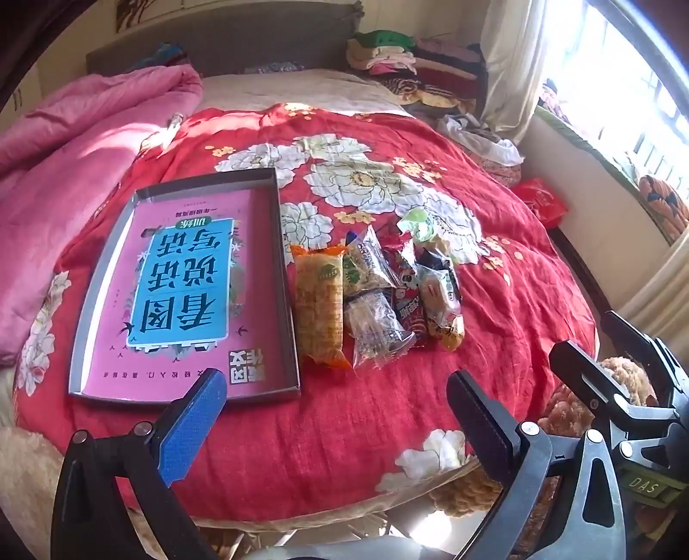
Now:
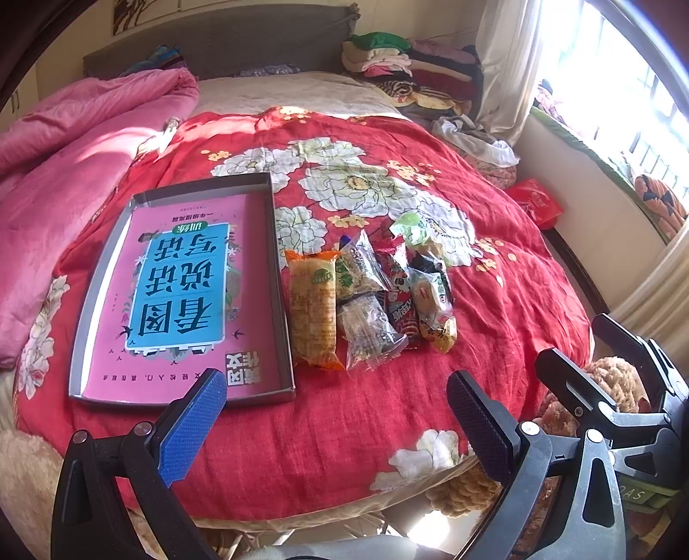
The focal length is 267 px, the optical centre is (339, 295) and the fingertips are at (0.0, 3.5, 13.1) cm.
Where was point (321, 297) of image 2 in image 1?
[327, 293]
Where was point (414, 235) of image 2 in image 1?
[422, 232]
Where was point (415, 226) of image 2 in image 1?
[422, 222]
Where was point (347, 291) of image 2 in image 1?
[354, 287]
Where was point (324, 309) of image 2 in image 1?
[330, 306]
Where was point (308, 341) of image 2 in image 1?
[314, 339]
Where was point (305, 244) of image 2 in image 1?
[310, 240]
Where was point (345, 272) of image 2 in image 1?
[352, 268]
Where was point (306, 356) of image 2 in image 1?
[312, 353]
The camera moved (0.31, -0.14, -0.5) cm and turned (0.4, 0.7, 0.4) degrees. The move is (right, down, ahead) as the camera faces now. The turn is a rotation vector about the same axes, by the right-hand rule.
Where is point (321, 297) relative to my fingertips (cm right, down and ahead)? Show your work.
Same point in image 1: (327, 293)
Lens distortion: small
Without the rotation = (327, 293) rotated by (-0.4, -0.7, -0.4) degrees = (324, 295)
Shift in x = 324 − 321 = 3 px, too small to triangulate
Depth ≈ 20.8 cm
Right of the camera = (x − centre x) × depth ÷ focal length = (321 − 339) × 20.8 ÷ 267 = -1.4 cm
Down from the camera = (y − centre y) × depth ÷ focal length = (297 − 295) × 20.8 ÷ 267 = 0.2 cm
From the fingertips = (right, down, depth) − fingertips = (-1.4, 0.2, 20.8) − (0.0, 3.5, 13.1) = (-1.4, -3.3, 7.7) cm
If I closed now, would that point be between the fingertips? no
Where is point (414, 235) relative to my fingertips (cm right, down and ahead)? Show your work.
Same point in image 1: (422, 232)
Lens distortion: small
Without the rotation = (422, 232) rotated by (-0.4, -0.7, -0.4) degrees = (418, 234)
Shift in x = 418 − 414 = 4 px, too small to triangulate
Depth ≈ 29.1 cm
Right of the camera ≈ 8.7 cm
Down from the camera ≈ -6.8 cm
From the fingertips = (right, down, depth) − fingertips = (8.7, -6.8, 29.1) − (0.0, 3.5, 13.1) = (8.7, -10.3, 16.0) cm
If I closed now, would that point be between the fingertips? no
